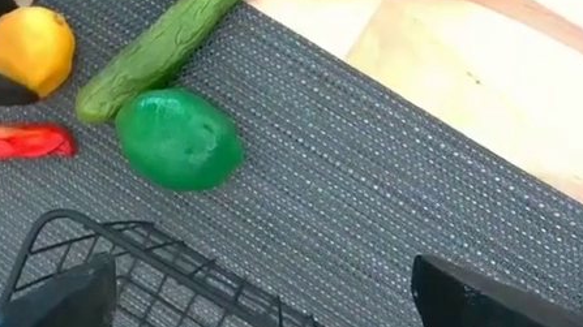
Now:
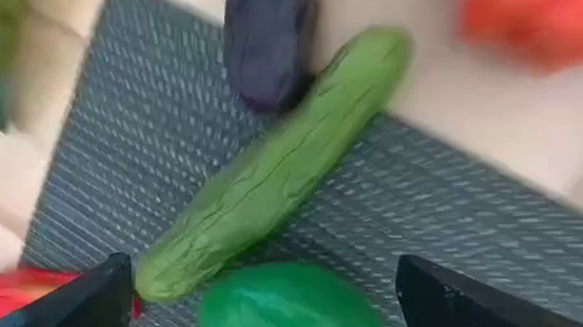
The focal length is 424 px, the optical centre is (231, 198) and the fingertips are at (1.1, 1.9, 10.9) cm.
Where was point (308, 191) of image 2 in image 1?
[193, 42]
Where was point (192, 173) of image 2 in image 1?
[121, 46]
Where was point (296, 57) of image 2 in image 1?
out of view
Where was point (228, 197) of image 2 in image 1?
[143, 41]
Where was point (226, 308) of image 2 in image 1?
[137, 109]
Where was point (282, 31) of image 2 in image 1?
out of view
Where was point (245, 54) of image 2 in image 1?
out of view
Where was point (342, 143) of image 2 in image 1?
[216, 8]
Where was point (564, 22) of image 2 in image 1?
out of view
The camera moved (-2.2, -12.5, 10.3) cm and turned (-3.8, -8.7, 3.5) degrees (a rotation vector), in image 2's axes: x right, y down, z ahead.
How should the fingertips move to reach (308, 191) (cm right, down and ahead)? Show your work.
Same point in image 1: (193, 42)
Lens distortion: small
With the camera's turn undone = (193, 42) rotated by (3.8, 8.7, -3.5) degrees = (247, 11)
Parallax in y = 11 - 191 = -180 px
Pixels from centre = 11 - 198 = -187 px
Depth = (focal length * move down - pixels from centre * move ahead) / parallax = (424 * (-12.5) - (-187) * 10.3) / (-180) = (-5300 - (-1926.1)) / (-180) = -3373.9 / (-180) = 18.7 cm
Right of the camera = (x - centre x) * depth / focal length = (308 - 231) * 18.7 / 424 = 3.4 cm
Down from the camera = (y - centre y) * depth / focal length = (191 - 198) * 18.7 / 424 = -0.3 cm
Offset = (right, down, depth) - fingertips = (3.4, -0.3, 18.7) - (1.1, 1.9, 10.9) = (2.3, -2.2, 7.8) cm
Between the fingers? no
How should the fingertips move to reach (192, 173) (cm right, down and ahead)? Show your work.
Same point in image 1: (121, 46)
Lens distortion: small
With the camera's turn undone = (121, 46) rotated by (3.8, 8.7, -3.5) degrees = (176, 24)
Parallax in y = 24 - 173 = -149 px
Pixels from centre = 24 - 198 = -174 px
Depth = (focal length * move down - pixels from centre * move ahead) / parallax = (424 * (-12.5) - (-174) * 10.3) / (-149) = (-5300 - (-1792.2)) / (-149) = -3507.8 / (-149) = 23.5 cm
Right of the camera = (x - centre x) * depth / focal length = (192 - 231) * 23.5 / 424 = -2.2 cm
Down from the camera = (y - centre y) * depth / focal length = (173 - 198) * 23.5 / 424 = -1.4 cm
Offset = (right, down, depth) - fingertips = (-2.2, -1.4, 23.5) - (1.1, 1.9, 10.9) = (-3.3, -3.3, 12.6) cm
Between the fingers? no
